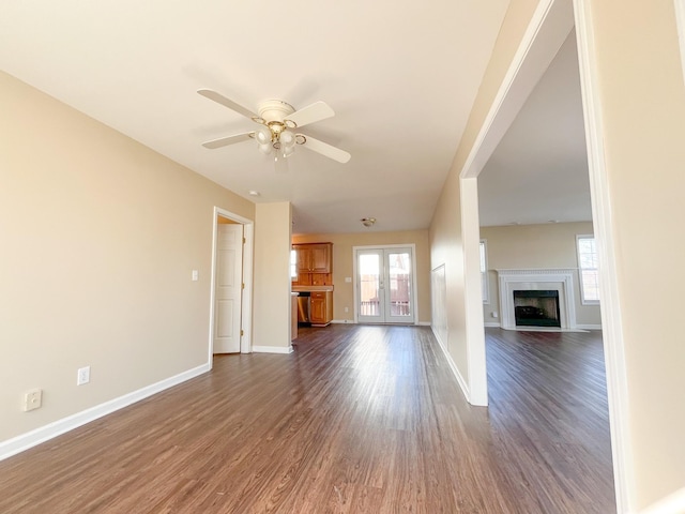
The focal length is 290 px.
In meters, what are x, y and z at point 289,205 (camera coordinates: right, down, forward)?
(-0.84, -0.82, 4.59)

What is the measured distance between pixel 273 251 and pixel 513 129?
3.44 metres

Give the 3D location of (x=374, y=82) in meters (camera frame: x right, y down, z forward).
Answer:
(0.20, -1.13, 1.88)

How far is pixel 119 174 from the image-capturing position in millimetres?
2502

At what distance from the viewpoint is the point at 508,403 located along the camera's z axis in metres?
2.48

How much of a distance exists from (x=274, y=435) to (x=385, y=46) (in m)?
2.51

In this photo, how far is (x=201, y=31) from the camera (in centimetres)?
150

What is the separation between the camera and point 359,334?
5.86 meters

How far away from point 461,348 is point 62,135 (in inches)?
146

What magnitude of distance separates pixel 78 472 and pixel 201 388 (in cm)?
130

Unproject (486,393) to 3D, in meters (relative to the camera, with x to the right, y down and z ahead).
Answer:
(1.21, 1.15, 2.44)

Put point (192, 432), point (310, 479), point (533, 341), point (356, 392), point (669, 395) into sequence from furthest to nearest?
point (533, 341) → point (356, 392) → point (192, 432) → point (310, 479) → point (669, 395)

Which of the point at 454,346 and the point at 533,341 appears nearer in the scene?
the point at 454,346

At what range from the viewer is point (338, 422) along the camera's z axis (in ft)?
7.09

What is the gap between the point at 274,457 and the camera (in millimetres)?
1733

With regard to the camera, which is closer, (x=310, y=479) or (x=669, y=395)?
(x=669, y=395)

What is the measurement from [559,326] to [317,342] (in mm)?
5200

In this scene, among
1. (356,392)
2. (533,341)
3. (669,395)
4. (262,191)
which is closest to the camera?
(669,395)

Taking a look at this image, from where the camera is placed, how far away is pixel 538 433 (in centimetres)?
199

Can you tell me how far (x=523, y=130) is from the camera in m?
2.52

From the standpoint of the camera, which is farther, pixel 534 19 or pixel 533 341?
pixel 533 341

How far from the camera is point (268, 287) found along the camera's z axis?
4539 millimetres

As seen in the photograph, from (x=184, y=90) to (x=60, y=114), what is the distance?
97 cm
